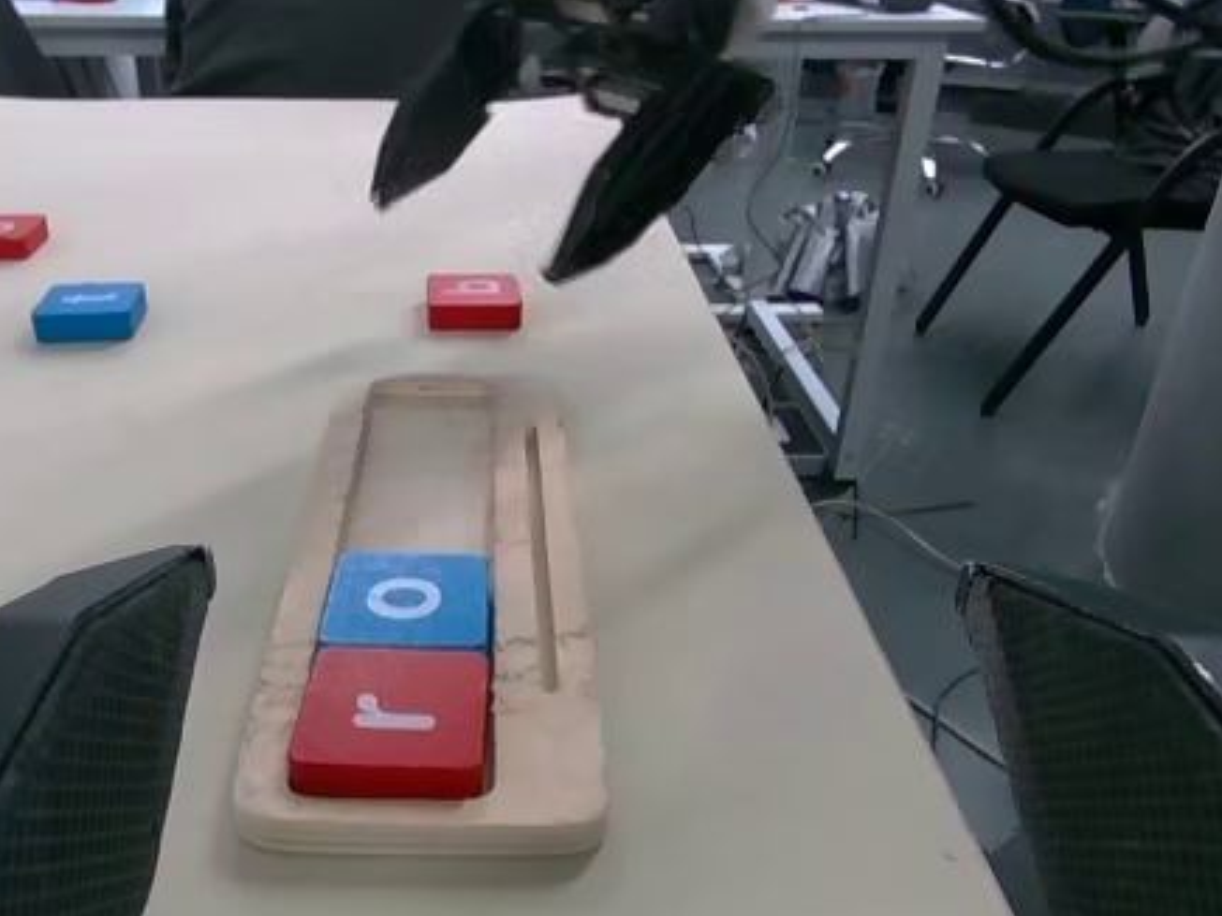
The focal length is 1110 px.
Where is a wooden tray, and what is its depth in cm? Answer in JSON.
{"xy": [448, 462], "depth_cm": 28.9}
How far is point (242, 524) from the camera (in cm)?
26.9
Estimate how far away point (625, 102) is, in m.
0.315
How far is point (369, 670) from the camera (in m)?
0.203
